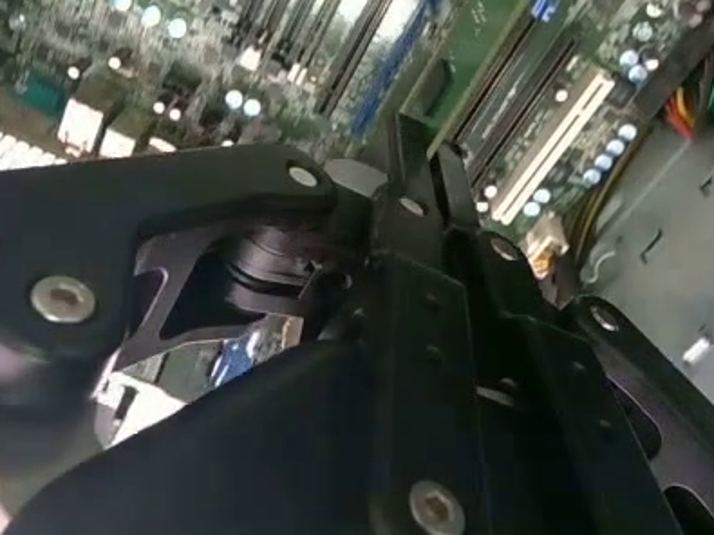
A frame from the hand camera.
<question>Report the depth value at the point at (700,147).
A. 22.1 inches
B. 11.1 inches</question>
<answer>B. 11.1 inches</answer>
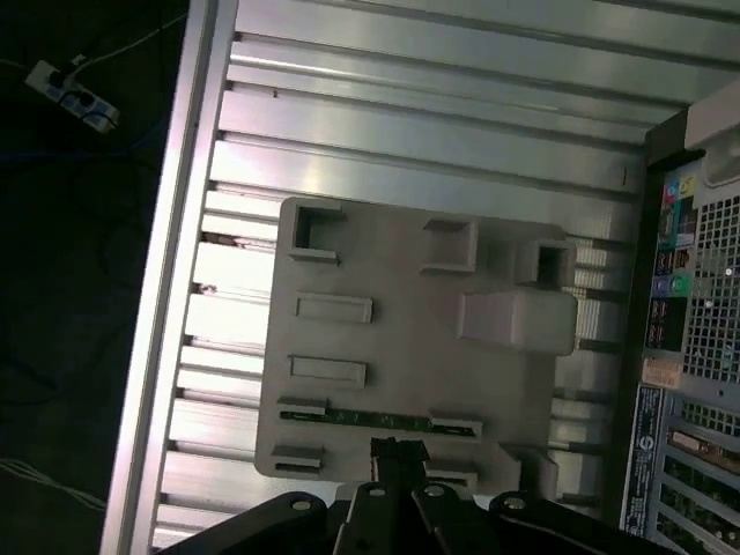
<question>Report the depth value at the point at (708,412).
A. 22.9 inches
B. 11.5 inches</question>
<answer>B. 11.5 inches</answer>
